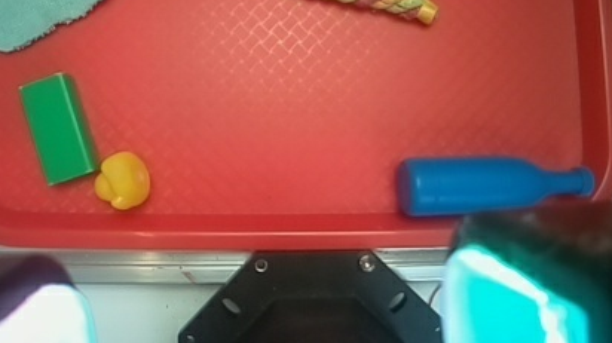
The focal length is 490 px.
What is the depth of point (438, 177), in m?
0.26
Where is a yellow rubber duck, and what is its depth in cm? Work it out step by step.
Location: (124, 183)
Edge pixels: (122, 152), (122, 210)
Apparent span = 210 - 152 = 58 px
Real span: about 3.3 cm
Depth = focal length * real span / apparent span = 490 * 3.3 / 58 = 27.9 cm
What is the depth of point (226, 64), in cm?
29.4
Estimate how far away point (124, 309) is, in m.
0.29
